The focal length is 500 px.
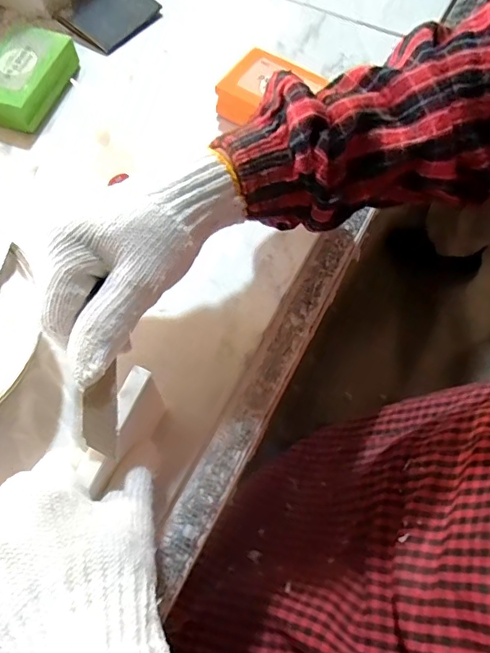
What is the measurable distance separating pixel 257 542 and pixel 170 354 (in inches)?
11.69

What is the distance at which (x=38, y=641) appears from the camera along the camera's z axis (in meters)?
0.184

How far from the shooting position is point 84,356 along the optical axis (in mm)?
240

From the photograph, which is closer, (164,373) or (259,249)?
(164,373)

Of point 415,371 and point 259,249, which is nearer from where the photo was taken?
point 259,249

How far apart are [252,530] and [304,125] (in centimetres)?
44.7

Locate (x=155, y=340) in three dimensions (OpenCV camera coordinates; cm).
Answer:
(-6.3, 1.0, 34.8)

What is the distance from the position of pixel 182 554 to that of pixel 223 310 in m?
0.163

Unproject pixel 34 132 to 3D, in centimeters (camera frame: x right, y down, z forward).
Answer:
(-18.3, -16.8, 42.7)

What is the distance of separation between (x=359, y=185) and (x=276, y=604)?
0.348m

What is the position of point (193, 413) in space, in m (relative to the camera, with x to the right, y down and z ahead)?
(-0.035, 0.058, 0.333)

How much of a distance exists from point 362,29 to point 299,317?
31.1cm

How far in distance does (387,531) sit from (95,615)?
30.5cm

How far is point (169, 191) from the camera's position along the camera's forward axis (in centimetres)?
25.8

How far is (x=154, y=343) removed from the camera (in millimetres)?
347

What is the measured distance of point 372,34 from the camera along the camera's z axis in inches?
19.18

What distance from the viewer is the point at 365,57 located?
474 millimetres

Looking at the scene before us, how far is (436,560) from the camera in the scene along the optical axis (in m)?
0.364

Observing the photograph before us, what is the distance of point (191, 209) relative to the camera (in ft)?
0.854

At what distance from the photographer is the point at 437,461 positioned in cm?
42.6

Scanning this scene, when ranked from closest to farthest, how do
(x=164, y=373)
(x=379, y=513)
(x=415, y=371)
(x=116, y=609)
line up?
(x=116, y=609) → (x=164, y=373) → (x=379, y=513) → (x=415, y=371)

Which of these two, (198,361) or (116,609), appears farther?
(198,361)

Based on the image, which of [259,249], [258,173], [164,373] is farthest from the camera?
[259,249]
